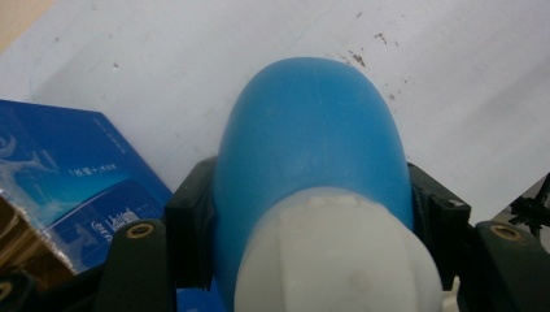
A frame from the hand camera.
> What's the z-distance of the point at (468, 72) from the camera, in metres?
about 0.309 m
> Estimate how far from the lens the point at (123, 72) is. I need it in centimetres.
about 31.0 cm
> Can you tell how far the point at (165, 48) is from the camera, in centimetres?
about 30.7 cm
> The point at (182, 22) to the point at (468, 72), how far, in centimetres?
about 32.0 cm
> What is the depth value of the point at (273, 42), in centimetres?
about 30.6 cm
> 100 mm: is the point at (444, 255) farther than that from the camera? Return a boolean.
false
